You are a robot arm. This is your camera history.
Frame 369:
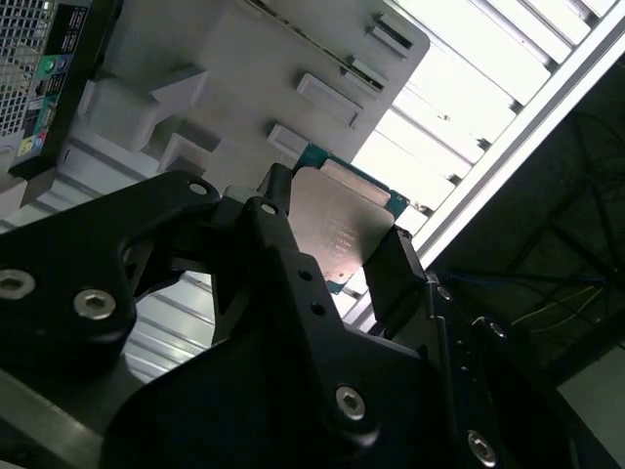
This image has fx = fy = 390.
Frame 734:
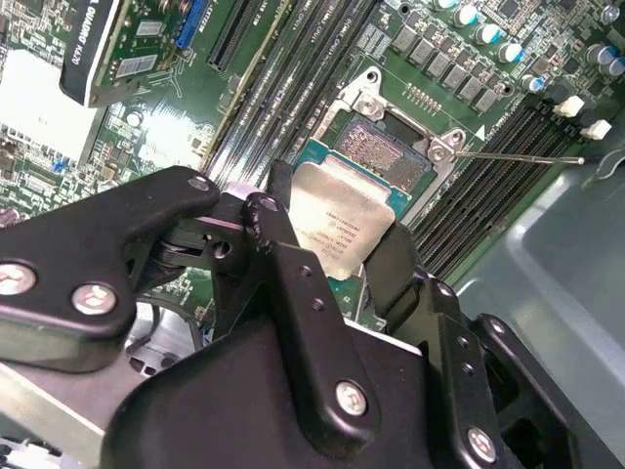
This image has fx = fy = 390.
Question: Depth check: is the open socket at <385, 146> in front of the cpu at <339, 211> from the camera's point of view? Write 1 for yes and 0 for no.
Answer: 0

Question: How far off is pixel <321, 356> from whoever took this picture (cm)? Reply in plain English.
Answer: 6.6 centimetres from the camera.

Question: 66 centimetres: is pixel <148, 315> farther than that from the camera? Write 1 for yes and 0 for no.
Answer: 0

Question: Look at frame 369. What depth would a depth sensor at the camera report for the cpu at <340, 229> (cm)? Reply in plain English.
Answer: About 14.6 centimetres.

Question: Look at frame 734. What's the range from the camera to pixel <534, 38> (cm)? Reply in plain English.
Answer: Somewhere near 18.7 centimetres.

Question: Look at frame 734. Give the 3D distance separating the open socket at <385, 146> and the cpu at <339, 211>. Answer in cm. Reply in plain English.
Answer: Somewhere around 7.9 centimetres.

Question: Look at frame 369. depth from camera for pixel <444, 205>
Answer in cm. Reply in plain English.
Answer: That's 37.5 centimetres.

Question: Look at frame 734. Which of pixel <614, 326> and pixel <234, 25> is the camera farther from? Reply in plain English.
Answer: Pixel <234, 25>.

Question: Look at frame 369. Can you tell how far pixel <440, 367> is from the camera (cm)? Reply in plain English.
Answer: Maybe 8.3 centimetres.

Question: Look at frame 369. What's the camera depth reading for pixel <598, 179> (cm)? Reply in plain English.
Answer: Its depth is about 121.9 centimetres.

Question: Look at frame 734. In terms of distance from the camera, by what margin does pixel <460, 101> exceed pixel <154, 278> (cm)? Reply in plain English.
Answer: My estimate is 10.5 centimetres.

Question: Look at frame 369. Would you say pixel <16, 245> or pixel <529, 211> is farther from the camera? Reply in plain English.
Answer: Pixel <529, 211>.

